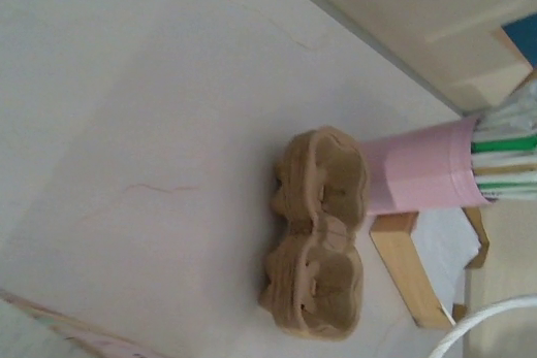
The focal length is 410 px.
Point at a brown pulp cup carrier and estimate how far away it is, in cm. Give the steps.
Location: (312, 295)
Edge pixels: (306, 337), (330, 127)
Apparent span = √((330 − 306)² + (337 − 127)²) = 211 px
Real span ≈ 20.9 cm
Depth = focal length × real span / apparent span = 410 × 20.9 / 211 = 40.6 cm
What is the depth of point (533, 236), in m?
0.748
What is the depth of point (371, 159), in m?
0.520
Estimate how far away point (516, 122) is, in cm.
38.5
